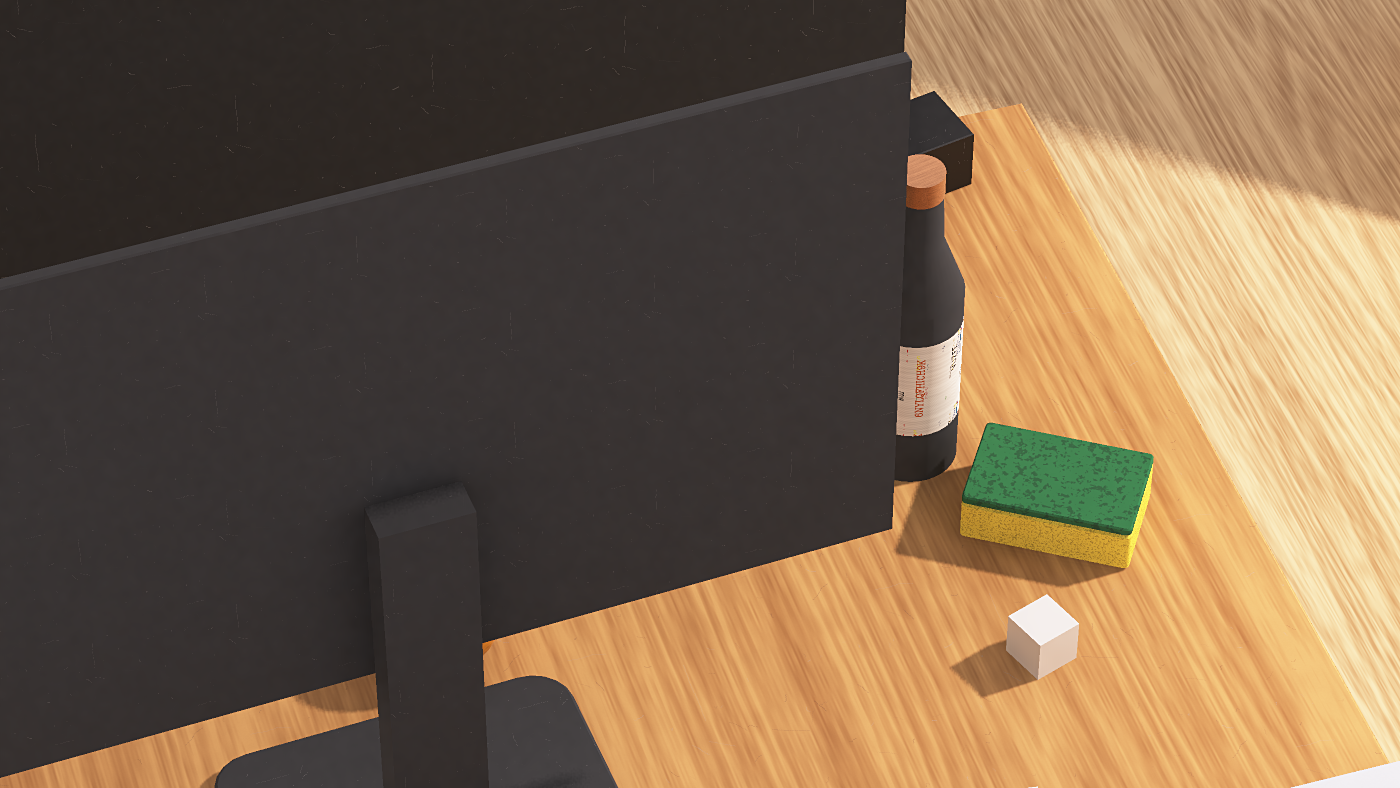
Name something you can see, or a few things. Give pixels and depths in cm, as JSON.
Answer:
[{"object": "bottle", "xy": [928, 331], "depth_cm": 284.7}, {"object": "sponge", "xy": [1056, 495], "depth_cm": 287.8}]

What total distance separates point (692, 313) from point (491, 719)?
0.367 m

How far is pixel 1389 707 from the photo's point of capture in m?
3.772

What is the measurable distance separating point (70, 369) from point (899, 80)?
455 mm

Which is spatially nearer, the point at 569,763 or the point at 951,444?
the point at 569,763

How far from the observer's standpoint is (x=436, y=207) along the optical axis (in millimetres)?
2404

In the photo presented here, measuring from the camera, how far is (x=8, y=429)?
7.864 ft

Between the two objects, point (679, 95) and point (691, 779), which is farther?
point (679, 95)

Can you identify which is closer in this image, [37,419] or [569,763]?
[37,419]

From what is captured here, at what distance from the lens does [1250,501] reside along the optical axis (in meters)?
3.936

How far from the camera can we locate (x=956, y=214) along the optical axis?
3.113 m

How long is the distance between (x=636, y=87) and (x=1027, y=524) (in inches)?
26.47

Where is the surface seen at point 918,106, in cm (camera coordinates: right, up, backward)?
(14.4, 19.0, -312.2)

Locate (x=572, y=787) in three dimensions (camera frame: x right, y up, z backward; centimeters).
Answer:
(-7.4, -22.8, -274.3)

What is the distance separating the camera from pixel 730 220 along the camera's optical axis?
8.162ft

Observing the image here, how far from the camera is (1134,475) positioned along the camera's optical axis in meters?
2.890

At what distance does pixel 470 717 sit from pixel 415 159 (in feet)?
2.791

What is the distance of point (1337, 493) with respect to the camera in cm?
394.3
